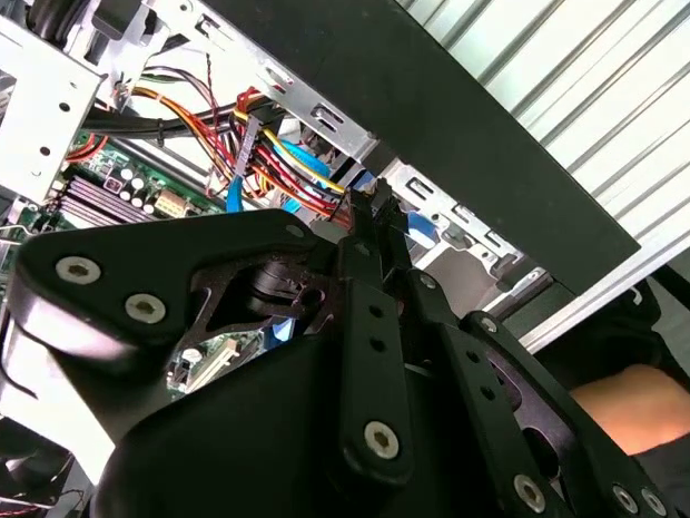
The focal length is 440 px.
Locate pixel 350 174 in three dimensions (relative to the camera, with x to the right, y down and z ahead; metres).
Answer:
(0.003, -0.047, 0.247)

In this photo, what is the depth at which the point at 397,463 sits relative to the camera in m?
0.062

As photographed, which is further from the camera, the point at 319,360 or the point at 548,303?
the point at 548,303

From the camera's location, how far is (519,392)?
0.358 ft

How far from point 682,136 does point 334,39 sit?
1.196 ft

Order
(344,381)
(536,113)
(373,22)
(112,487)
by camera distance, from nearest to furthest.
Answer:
(112,487)
(344,381)
(373,22)
(536,113)

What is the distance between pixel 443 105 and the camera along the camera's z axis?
151 millimetres

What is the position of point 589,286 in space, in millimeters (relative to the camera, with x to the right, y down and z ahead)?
(117, 13, 210)

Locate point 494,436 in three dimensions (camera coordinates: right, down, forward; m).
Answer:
(0.026, 0.030, 0.075)

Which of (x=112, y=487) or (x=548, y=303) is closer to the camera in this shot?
(x=112, y=487)

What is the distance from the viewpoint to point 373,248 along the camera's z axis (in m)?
0.124

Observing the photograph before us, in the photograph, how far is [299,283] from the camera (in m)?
0.112

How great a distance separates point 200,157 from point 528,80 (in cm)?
25.1

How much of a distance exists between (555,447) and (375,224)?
3.46 inches

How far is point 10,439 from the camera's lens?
33.6 centimetres

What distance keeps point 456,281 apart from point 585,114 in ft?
0.630

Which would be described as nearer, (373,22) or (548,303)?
(373,22)

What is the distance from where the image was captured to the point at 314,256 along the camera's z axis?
0.115 meters

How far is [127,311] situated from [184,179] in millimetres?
290

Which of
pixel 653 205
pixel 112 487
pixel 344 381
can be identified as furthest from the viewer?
pixel 653 205

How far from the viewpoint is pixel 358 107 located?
0.150 metres

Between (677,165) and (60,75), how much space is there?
0.449 m

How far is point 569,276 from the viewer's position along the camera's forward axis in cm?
20.5
